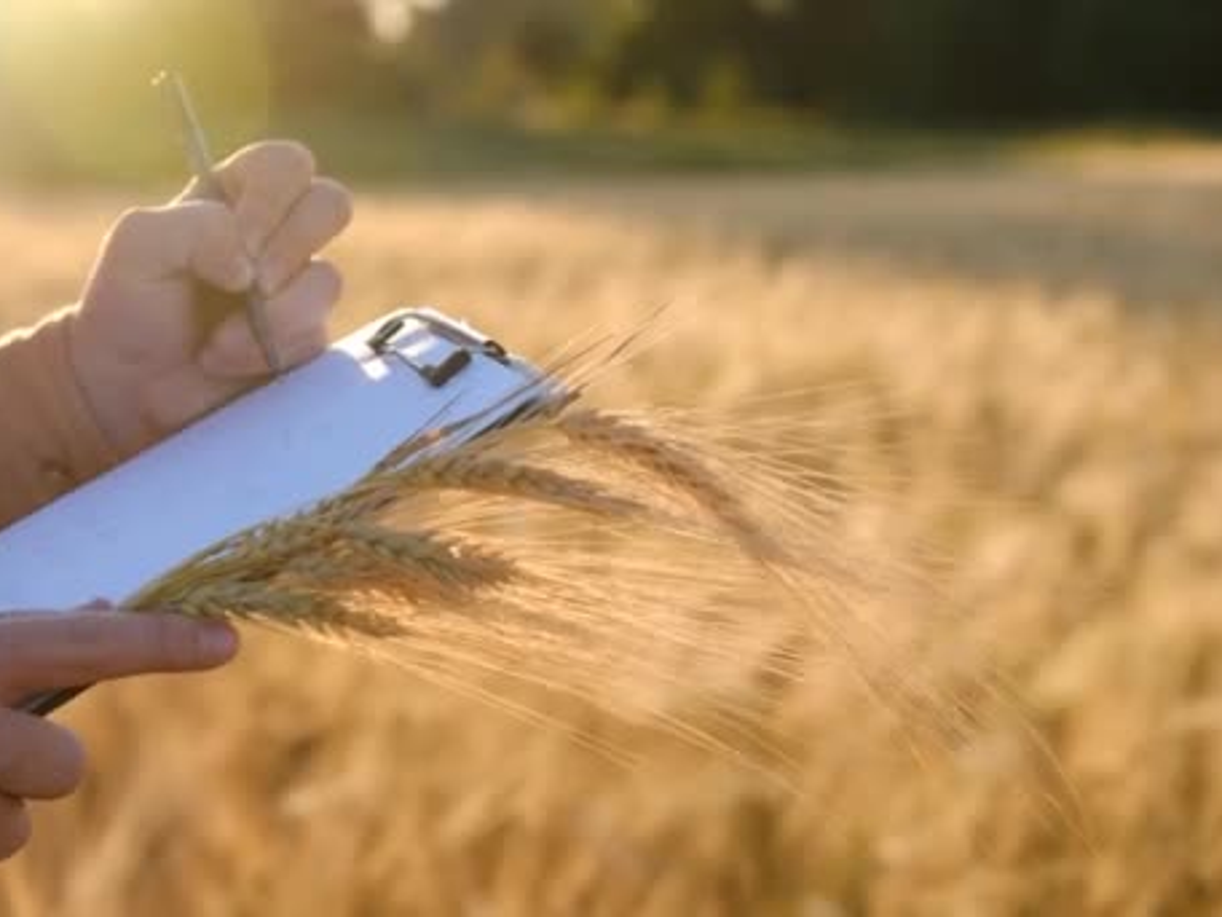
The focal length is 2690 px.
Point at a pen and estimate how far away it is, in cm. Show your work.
Location: (218, 194)
Endpoints: (170, 73), (277, 374)
Apparent size = sqrt((277 - 170)^2 + (374 - 73)^2) = 319 px
Actual size ≈ 12.0 cm
Depth = focal length * actual size / apparent size = 2690 * 12.0 / 319 = 101.2 cm
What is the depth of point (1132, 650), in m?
1.443
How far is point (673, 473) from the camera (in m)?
0.891
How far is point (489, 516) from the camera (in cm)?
93.0
